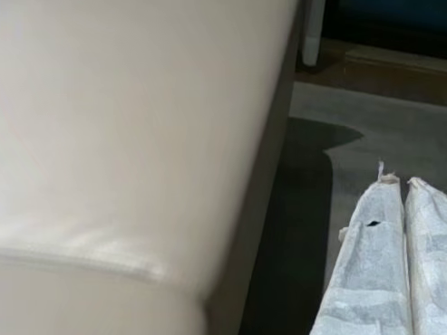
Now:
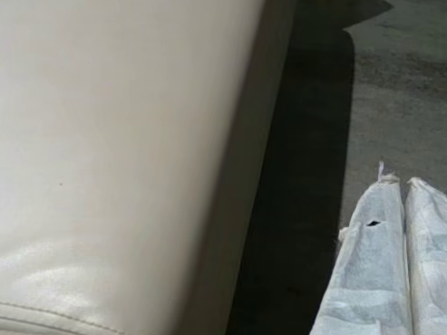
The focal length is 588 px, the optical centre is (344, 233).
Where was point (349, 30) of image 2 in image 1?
[328, 152]
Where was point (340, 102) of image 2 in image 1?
[321, 207]
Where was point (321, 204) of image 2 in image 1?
[306, 284]
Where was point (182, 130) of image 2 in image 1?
[220, 164]
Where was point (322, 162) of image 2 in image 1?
[306, 252]
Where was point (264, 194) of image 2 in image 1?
[256, 276]
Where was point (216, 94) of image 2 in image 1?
[242, 146]
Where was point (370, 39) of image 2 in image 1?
[345, 159]
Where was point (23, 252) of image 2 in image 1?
[112, 227]
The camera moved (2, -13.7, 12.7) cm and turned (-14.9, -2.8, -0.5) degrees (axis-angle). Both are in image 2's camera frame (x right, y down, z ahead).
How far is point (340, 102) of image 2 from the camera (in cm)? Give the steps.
Same point in image 1: (321, 207)
Lens distortion: small
Without the rotation = (321, 207) rotated by (14.9, 2.8, 0.5) degrees = (350, 48)
Parallax in y = 48 - 102 = -54 px
Pixels from centre = 48 - 233 = -185 px
Depth = (focal length * move down - pixels from centre * move ahead) / parallax = (588 * (-13.7) - (-185) * 12.7) / (-54) = (-8055.6 - (-2349.5)) / (-54) = -5706.1 / (-54) = 105.7 cm
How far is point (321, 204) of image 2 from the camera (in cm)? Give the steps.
Same point in image 1: (306, 284)
Lens distortion: small
Without the rotation = (306, 284) rotated by (14.9, 2.8, 0.5) degrees = (335, 130)
Parallax in y = 130 - 204 = -74 px
Pixels from centre = 130 - 233 = -103 px
Depth = (focal length * move down - pixels from centre * move ahead) / parallax = (588 * (-13.7) - (-103) * 12.7) / (-74) = (-8055.6 - (-1308.1)) / (-74) = -6747.5 / (-74) = 91.2 cm
